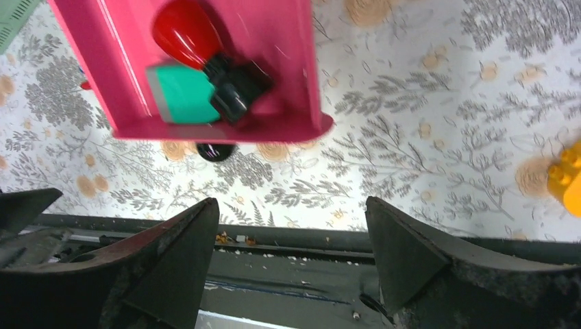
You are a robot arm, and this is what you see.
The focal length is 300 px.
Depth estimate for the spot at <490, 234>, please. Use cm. 29.0
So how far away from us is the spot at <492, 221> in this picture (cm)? 28.5
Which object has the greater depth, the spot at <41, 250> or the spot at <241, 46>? spot at <41, 250>
